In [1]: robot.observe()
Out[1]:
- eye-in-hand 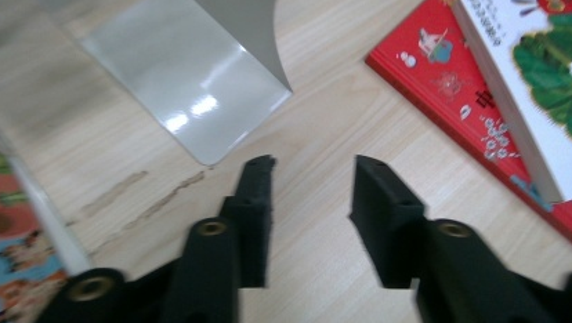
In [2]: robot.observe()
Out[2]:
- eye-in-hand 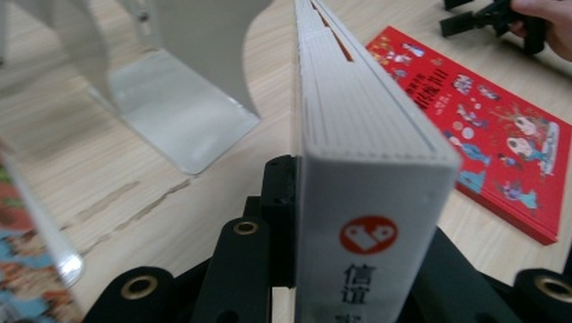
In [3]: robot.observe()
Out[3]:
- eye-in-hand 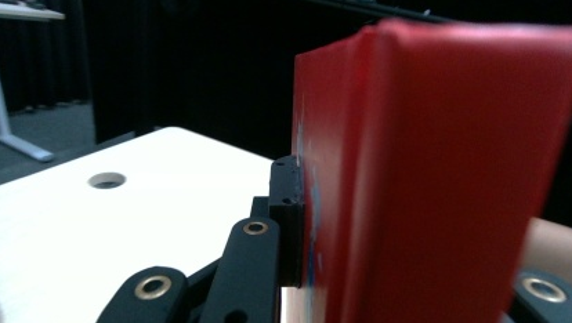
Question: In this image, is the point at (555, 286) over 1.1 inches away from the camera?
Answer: yes

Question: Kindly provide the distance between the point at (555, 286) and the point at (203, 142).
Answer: approx. 24.9 inches

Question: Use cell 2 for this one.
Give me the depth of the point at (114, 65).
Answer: approx. 11.3 inches

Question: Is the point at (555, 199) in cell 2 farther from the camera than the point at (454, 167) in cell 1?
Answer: yes

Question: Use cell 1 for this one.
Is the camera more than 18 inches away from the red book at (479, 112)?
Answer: no

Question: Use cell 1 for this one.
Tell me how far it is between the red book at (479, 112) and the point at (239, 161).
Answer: approx. 7.3 inches

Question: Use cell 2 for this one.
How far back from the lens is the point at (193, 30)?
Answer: approx. 10.4 inches

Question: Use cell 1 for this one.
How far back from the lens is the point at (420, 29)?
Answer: approx. 9.6 inches

